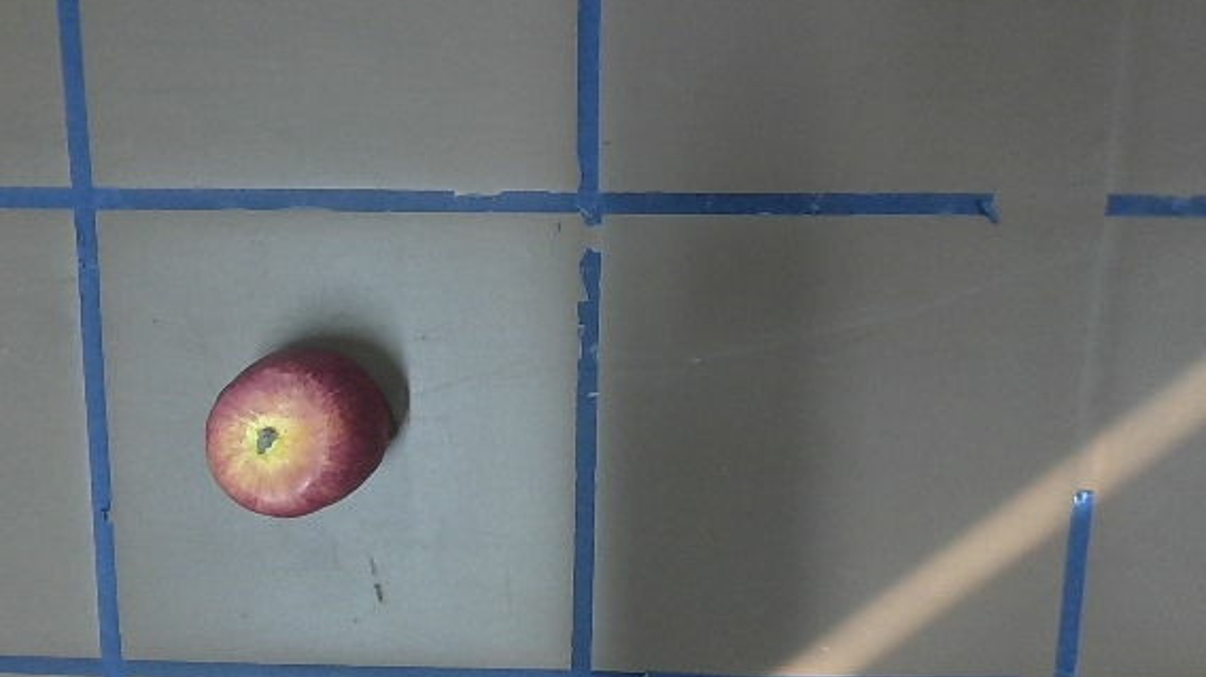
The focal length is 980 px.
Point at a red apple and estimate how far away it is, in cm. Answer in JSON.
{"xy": [296, 434], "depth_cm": 42.2}
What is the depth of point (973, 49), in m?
0.441
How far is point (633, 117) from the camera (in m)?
0.452
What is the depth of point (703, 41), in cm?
44.5
